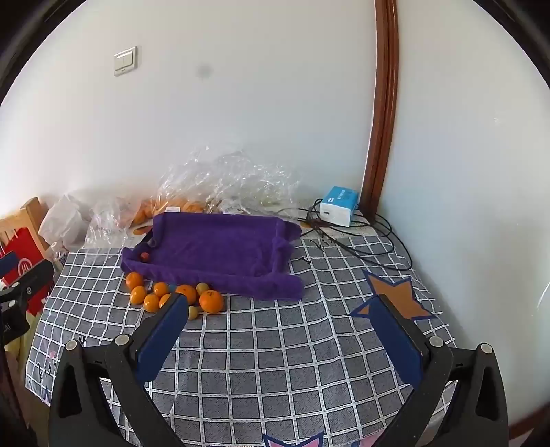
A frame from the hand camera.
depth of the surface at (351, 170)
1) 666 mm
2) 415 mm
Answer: 1)
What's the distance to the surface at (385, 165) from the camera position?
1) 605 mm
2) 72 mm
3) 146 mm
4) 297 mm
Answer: 1)
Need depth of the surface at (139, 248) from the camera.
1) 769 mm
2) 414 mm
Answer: 2)
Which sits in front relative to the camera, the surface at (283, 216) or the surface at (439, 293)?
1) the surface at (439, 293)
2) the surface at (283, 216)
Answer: 1)
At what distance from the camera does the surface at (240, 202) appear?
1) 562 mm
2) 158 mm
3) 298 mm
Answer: 1)
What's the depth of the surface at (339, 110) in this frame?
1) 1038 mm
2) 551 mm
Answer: 2)
